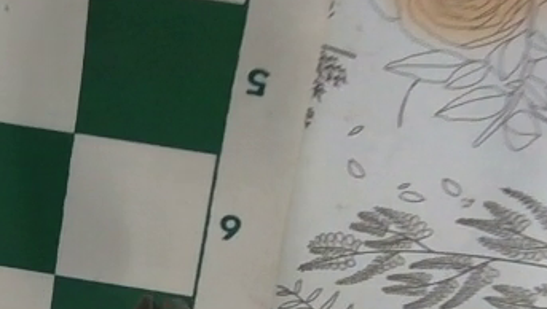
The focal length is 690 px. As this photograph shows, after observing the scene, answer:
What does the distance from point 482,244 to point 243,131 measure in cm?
6.8

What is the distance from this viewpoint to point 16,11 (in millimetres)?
166

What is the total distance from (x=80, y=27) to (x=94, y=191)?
0.134 feet

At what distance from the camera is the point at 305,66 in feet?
0.57

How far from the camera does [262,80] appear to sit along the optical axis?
0.17m

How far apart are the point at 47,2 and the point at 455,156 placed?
0.11m

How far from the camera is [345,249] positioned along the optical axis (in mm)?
181

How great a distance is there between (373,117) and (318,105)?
1.4 cm

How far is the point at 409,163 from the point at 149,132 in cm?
6.6

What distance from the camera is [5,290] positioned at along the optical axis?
17.0 centimetres

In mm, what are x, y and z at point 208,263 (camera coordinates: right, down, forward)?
(-17, 28, 176)

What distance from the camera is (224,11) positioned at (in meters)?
0.17

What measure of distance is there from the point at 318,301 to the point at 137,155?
6.0 cm

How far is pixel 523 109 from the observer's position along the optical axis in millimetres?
184

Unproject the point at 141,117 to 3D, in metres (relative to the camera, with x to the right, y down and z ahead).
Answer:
(-0.033, -0.009, 0.171)

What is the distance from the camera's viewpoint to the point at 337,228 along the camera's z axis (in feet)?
0.59

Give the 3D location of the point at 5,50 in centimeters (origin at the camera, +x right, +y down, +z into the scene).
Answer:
(-6.6, -2.6, 16.6)

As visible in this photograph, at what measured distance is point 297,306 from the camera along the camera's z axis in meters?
0.18
